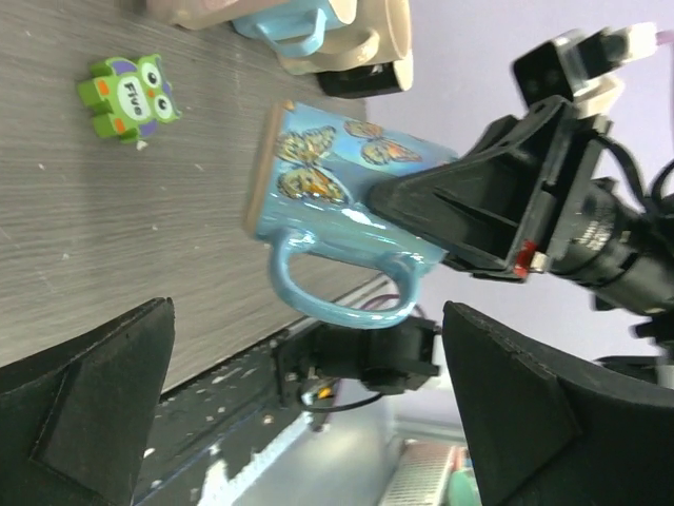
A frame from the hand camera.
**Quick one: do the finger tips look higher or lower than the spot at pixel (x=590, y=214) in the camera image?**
lower

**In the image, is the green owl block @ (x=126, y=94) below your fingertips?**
no

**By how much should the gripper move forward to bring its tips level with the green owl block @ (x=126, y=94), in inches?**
~7.9 in

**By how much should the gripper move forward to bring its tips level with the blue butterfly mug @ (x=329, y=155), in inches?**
~4.2 in

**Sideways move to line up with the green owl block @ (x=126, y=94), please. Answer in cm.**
12.5 cm left

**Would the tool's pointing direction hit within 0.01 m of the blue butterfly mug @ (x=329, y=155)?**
no

